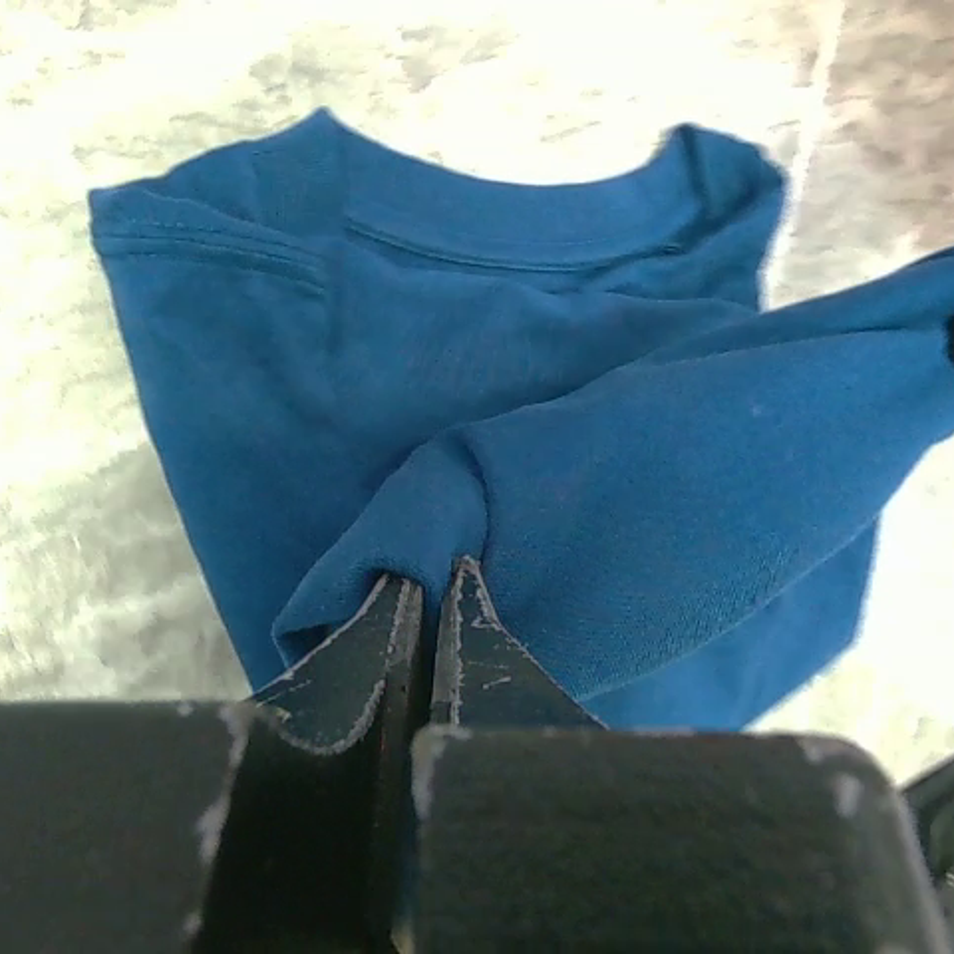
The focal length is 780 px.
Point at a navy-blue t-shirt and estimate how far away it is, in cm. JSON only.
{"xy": [410, 366], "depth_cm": 21.8}
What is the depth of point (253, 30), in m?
0.198
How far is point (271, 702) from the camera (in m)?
0.079
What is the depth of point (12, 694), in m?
0.182
